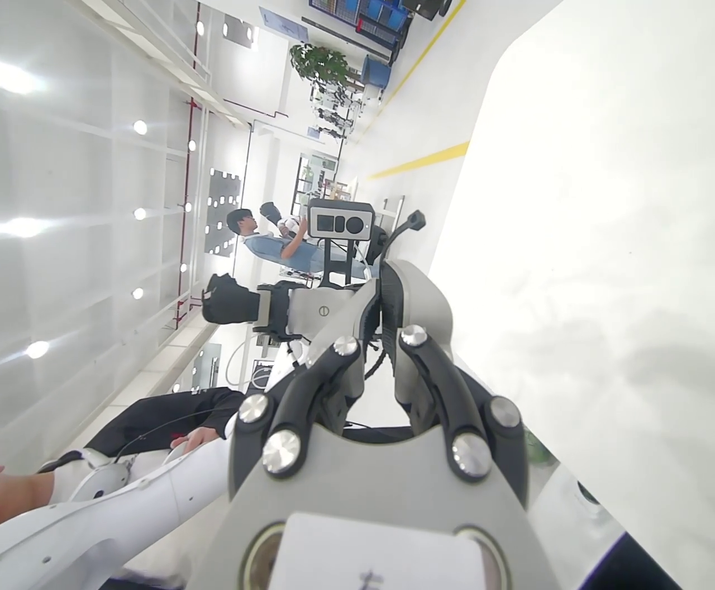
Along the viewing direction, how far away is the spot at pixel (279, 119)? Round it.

~6.4 m

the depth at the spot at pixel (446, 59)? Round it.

~2.5 m

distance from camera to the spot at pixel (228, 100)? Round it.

~6.1 m

